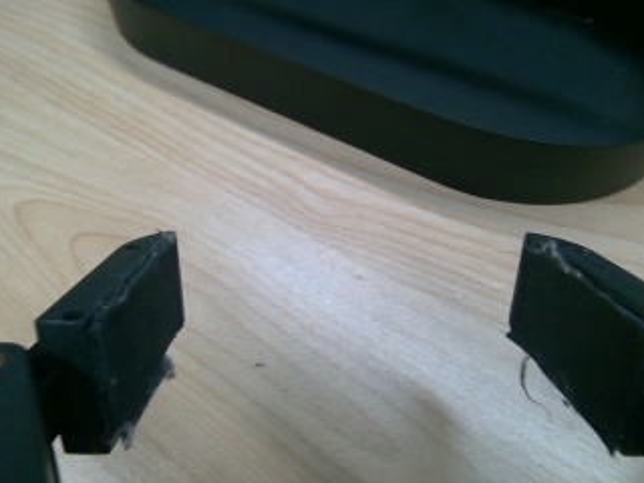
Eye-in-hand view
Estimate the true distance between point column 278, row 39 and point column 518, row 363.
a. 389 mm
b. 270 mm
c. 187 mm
c.
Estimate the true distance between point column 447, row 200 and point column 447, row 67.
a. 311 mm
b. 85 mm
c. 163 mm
b.
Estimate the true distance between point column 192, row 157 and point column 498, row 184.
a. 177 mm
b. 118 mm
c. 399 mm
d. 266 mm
b.
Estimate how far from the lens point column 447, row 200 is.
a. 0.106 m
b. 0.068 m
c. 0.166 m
c.
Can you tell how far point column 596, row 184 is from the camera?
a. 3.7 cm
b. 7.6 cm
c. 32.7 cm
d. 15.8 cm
d.
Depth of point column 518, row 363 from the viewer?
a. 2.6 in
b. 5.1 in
b.
